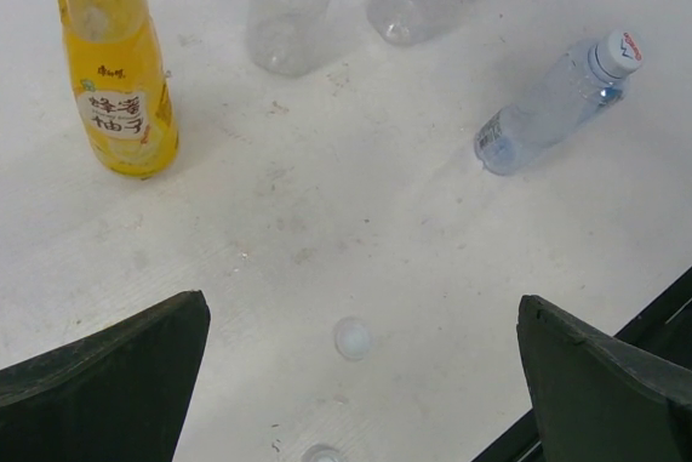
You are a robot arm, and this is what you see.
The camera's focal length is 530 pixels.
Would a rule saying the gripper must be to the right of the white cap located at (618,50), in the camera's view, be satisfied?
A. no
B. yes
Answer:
A.
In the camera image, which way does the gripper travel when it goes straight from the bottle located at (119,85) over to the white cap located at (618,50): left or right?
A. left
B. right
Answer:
B.
